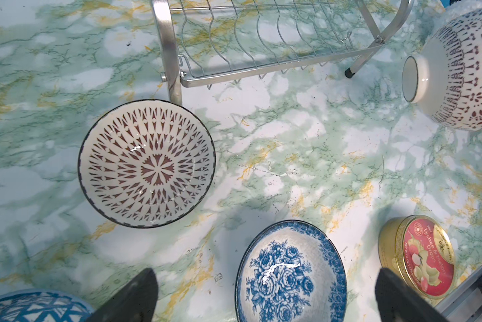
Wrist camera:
direction to move the brown starburst bowl at 148,153 to reach the blue rose bowl at 290,296, left or right: right
The answer for where the brown starburst bowl at 148,153 is vertically in the image relative to the blue rose bowl at 290,296 is up.
